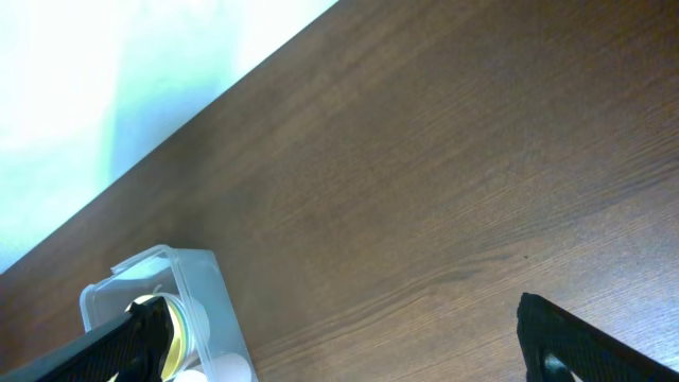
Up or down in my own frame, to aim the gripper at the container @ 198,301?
Down
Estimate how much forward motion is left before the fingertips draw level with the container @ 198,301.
0.268 meters
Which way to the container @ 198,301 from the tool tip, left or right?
Left
